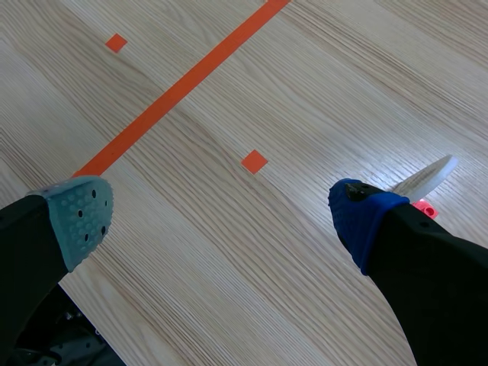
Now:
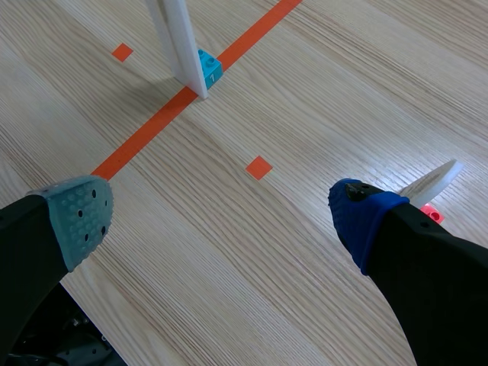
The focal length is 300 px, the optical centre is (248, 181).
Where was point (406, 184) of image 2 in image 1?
[401, 179]
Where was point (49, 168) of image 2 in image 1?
[41, 161]
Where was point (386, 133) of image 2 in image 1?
[382, 128]
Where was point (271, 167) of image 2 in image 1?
[266, 161]
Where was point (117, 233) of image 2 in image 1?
[111, 228]
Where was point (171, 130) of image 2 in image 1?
[165, 123]
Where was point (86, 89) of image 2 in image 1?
[79, 80]
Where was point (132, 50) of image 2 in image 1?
[126, 41]
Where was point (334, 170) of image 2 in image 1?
[330, 165]
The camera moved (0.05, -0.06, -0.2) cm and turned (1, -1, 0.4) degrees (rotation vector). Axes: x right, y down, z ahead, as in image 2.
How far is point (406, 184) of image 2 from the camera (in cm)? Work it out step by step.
In image 1: (401, 179)
Lens distortion: small
Without the rotation = (401, 179) rotated by (-1, 1, -0.4) degrees = (408, 183)
Parallax in x = 408 - 406 = 2 px, too small to triangulate
Depth by eye ≈ 28.7 cm
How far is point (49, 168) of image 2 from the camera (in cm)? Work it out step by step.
In image 1: (41, 161)
Lens distortion: small
Without the rotation = (41, 161) rotated by (-1, 1, -0.4) degrees = (49, 168)
Parallax in x = 49 - 49 = 0 px, too small to triangulate
Depth by eye ≈ 31.1 cm
